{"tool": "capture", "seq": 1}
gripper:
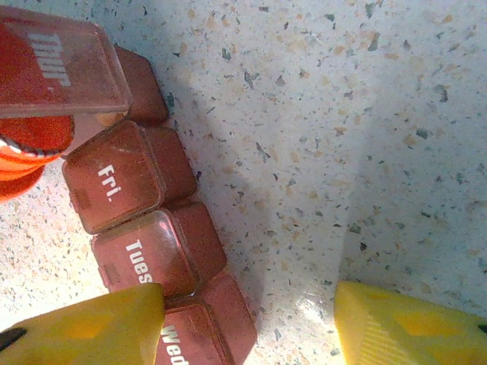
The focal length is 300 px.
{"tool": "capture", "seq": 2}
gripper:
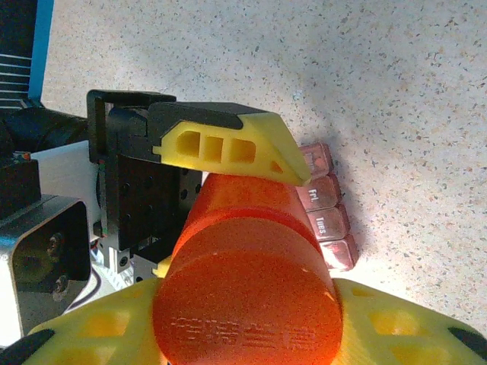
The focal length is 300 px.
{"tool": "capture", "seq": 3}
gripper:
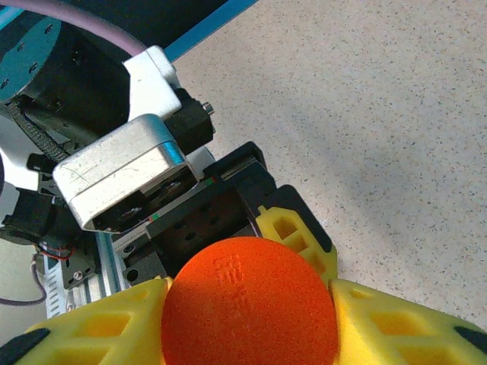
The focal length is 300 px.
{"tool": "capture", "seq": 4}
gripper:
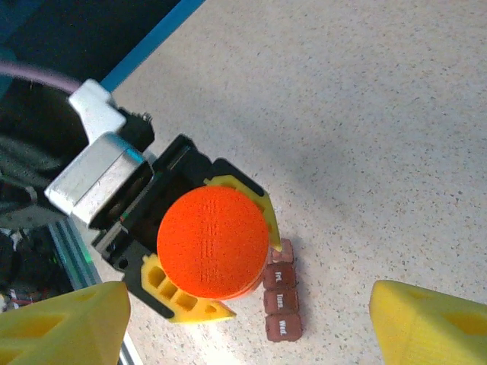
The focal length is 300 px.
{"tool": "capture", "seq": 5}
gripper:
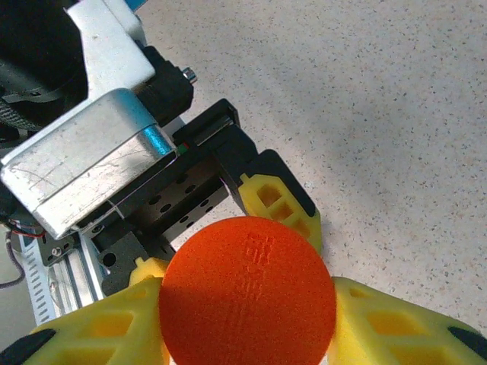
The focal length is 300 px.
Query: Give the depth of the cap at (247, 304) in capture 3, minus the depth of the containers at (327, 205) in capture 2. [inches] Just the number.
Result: -7.0
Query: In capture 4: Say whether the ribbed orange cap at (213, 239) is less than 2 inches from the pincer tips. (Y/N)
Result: Y
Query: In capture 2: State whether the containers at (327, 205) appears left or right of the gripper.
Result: right
